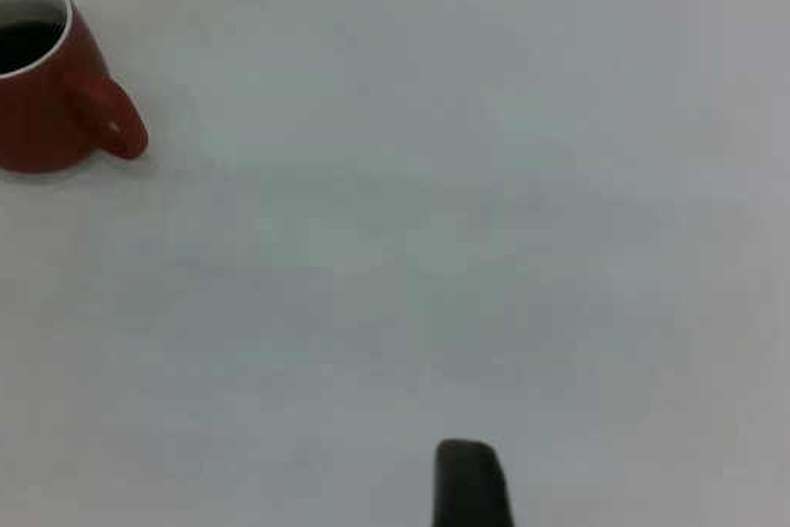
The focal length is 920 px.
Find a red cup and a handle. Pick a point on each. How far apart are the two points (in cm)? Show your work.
Red cup: at (34, 119), depth ≈ 53.0 cm
Handle: at (101, 101), depth ≈ 52.9 cm
Offset across the image ≈ 4.0 cm
Depth offset = 53.0 - 52.9 = 0.1 cm
Total distance = √(offset across the image² + depth offset²) = √(4.0² + 0.1²) = 4.0 cm
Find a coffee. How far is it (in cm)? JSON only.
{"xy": [9, 47], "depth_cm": 56.0}
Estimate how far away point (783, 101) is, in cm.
61.5
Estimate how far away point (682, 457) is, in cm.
49.9
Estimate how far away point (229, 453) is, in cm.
49.7
